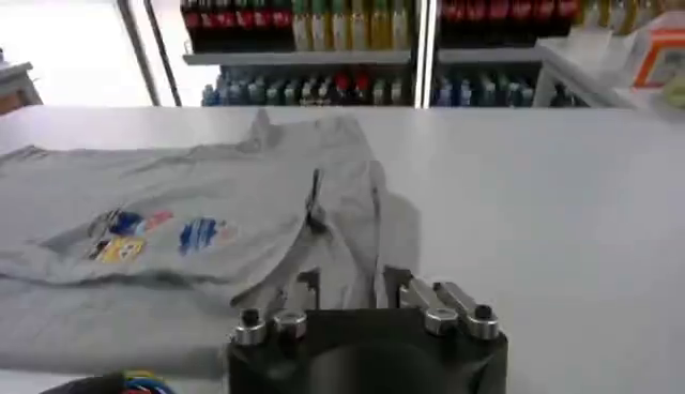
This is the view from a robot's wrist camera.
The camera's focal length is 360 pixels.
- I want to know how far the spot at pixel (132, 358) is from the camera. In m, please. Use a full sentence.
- Relative to the camera, the spot at pixel (132, 358) sits at a depth of 0.256 m.
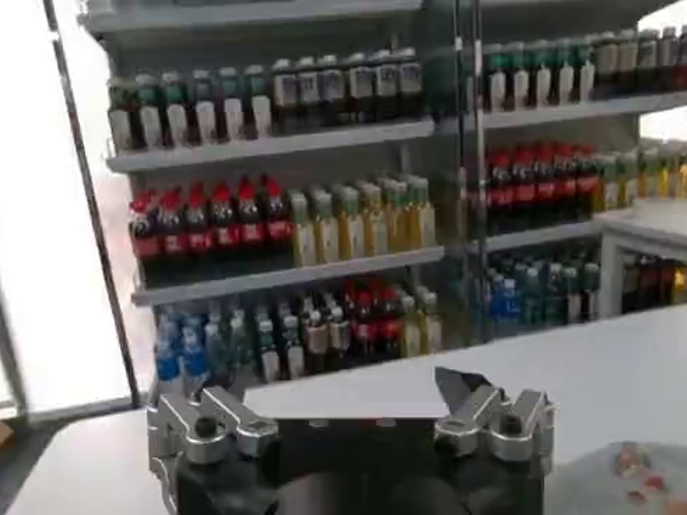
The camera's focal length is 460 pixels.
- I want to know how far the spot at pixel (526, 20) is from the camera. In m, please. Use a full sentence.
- Relative to the camera, the spot at pixel (526, 20) sits at a depth of 1.524 m.
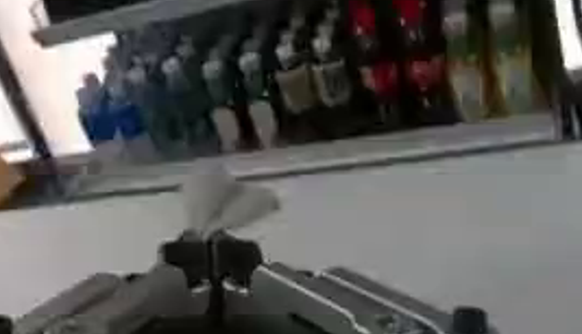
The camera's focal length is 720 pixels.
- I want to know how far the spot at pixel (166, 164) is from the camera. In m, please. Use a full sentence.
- Relative to the camera, the spot at pixel (166, 164) sits at a depth of 1.430 m.
